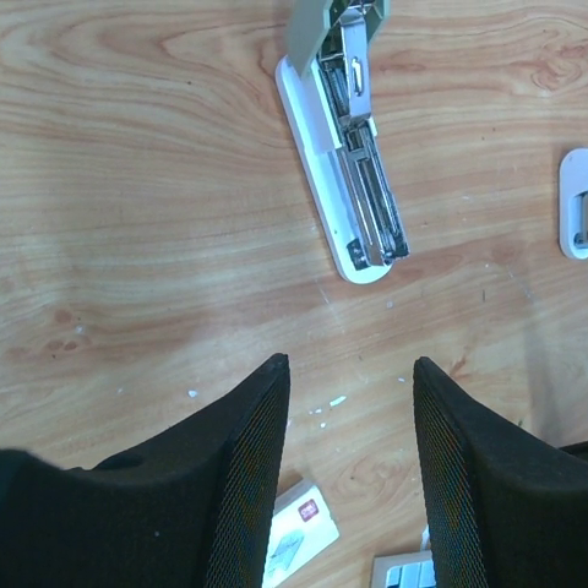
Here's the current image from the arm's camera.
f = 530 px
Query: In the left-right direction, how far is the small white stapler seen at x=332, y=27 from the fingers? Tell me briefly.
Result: Close to 0.008m left.
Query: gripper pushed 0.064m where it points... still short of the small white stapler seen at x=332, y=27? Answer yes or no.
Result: yes
